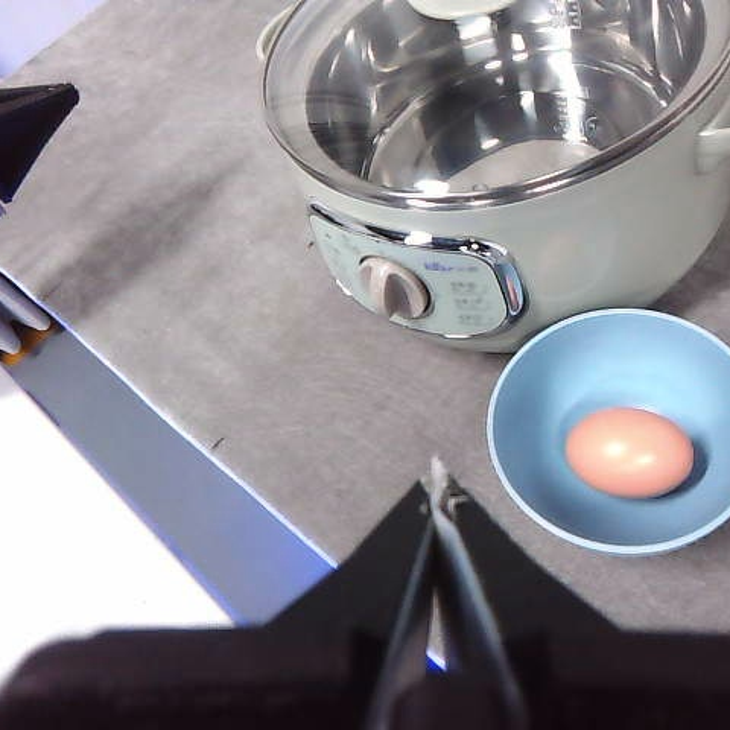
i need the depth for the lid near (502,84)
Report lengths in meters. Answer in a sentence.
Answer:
The estimated depth of the lid near (502,84) from the camera is 0.45 meters.
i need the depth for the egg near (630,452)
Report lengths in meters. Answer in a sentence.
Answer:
The estimated depth of the egg near (630,452) from the camera is 0.32 meters.
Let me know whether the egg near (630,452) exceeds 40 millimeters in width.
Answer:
yep
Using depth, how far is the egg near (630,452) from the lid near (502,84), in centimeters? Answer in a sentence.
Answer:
The segment joining the egg near (630,452) and the lid near (502,84) has a length of 26 centimeters.
